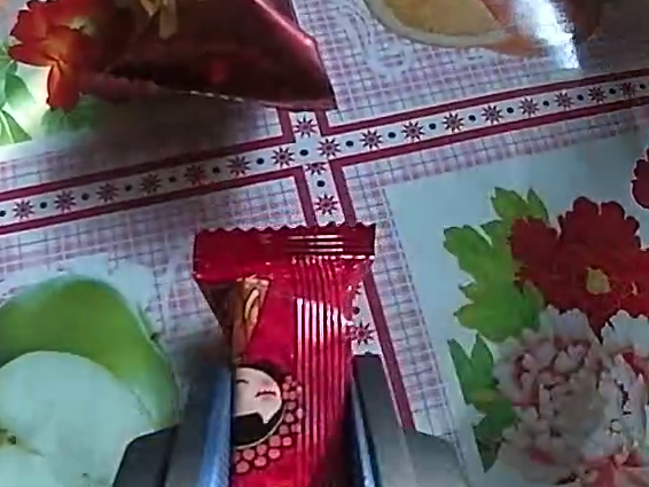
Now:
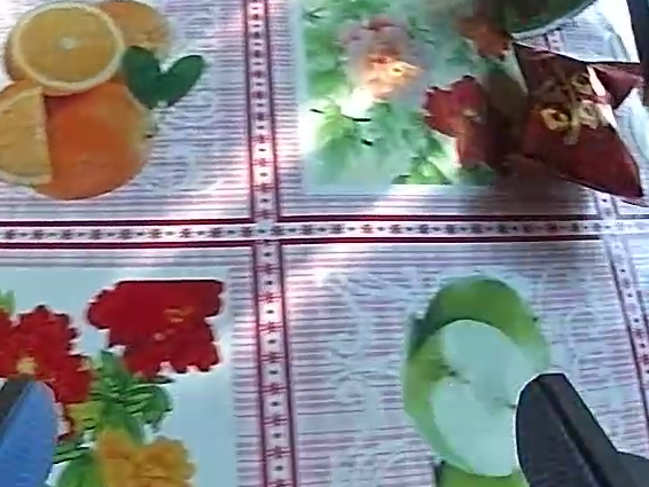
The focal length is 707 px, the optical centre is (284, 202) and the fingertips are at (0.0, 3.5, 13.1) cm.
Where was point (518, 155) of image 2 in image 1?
[106, 72]
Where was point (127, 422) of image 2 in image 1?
out of view
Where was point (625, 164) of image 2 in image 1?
[285, 47]
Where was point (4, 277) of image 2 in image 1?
out of view
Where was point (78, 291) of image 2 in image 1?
out of view
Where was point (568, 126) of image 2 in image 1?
[161, 6]
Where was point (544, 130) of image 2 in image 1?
[146, 20]
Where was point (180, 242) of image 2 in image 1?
out of view
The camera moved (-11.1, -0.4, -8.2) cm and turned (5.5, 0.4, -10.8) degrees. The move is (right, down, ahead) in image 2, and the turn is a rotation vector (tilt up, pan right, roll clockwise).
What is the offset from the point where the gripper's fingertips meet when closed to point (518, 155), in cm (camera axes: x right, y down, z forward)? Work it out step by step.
Same point in image 1: (106, 72)
Lens distortion: small
With the camera's turn undone = (106, 72) rotated by (-5.5, -0.4, 10.8) degrees = (124, 110)
Parallax in x = 124 − 518 = -394 px
Pixels from centre = 124 − 284 = -160 px
Depth = (focal length × move right − pixels from centre × move ahead) ÷ parallax = (707 × (-11.1) − (-160) × (-8.2)) ÷ (-394) = (-7847.7 − 1312) ÷ (-394) = -9159.7 ÷ (-394) = 23.2 cm
Right of the camera ≈ 8.0 cm
Down from the camera ≈ -1.6 cm
Offset = (right, down, depth) − fingertips = (8.0, -1.6, 23.2) − (0.0, 3.5, 13.1) = (8.0, -5.1, 10.1) cm
Is that point where the fingertips would close? no
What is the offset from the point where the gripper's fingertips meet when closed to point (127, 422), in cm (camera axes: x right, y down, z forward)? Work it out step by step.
Same point in image 1: out of view, so can't triangulate
Depth ≈ 18.7 cm
Right of the camera ≈ -4.4 cm
Down from the camera ≈ 6.1 cm
Offset = (right, down, depth) − fingertips = (-4.4, 6.1, 18.7) − (0.0, 3.5, 13.1) = (-4.4, 2.6, 5.6) cm
Is that point where the fingertips would close? no
